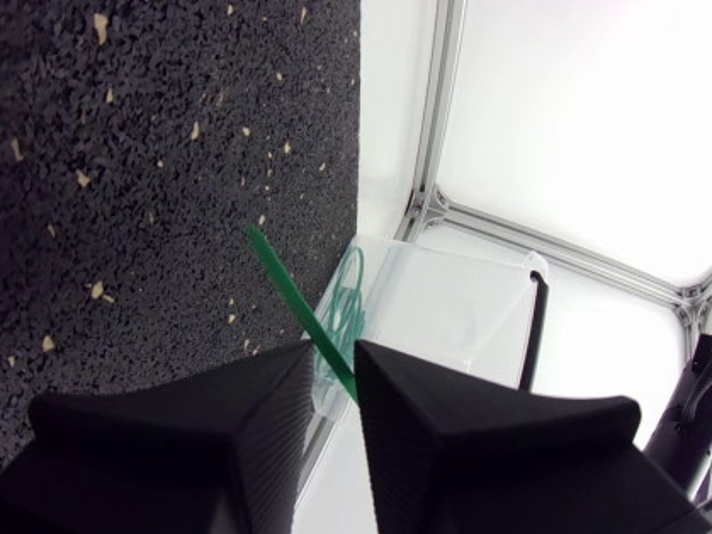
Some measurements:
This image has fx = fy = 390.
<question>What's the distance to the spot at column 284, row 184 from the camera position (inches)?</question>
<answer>Approximately 7.4in</answer>
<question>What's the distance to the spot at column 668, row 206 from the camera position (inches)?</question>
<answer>Approximately 22.4in</answer>
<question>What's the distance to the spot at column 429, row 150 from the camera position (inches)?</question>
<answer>Approximately 27.1in</answer>
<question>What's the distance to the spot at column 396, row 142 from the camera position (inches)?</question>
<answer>Approximately 18.5in</answer>
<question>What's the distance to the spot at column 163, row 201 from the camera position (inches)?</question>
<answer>Approximately 4.3in</answer>
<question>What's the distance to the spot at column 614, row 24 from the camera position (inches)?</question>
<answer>Approximately 15.3in</answer>
